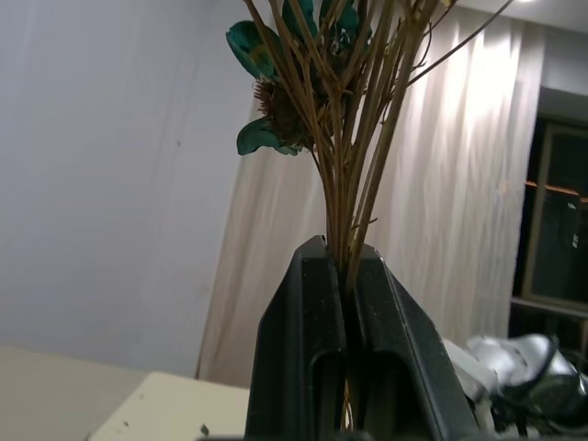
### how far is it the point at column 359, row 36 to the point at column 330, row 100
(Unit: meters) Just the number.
0.015

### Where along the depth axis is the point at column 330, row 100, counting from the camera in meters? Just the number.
0.083

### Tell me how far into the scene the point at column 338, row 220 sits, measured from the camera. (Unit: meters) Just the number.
0.076

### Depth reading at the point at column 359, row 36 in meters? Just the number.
0.080

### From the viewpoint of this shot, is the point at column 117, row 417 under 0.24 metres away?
no

